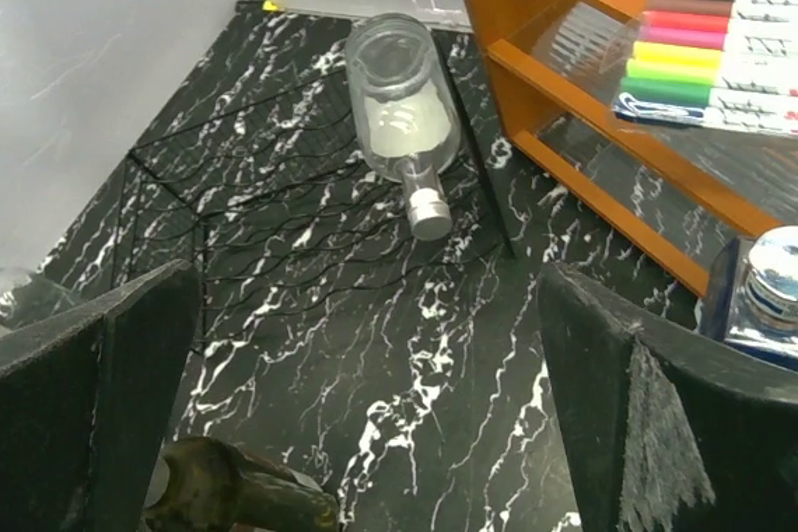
Input: Should the photographer's focus distance for the labelled bottle at column 405, row 112 be set farther or nearer compared with that for the blue bottle at column 788, row 283?
A. nearer
B. farther
Output: B.
Input: If you set aside whichever of the blue bottle at column 788, row 283 and the dark bottle at column 231, row 490 is farther from the camera, is the blue bottle at column 788, row 283 what remains?
A. no
B. yes
Output: B.
Input: To wedge a folded napkin into the gap between the dark bottle at column 231, row 490 and the blue bottle at column 788, row 283, which side of the blue bottle at column 788, row 283 should it go against, from the camera's view: right or left?
A. right
B. left
Output: B.
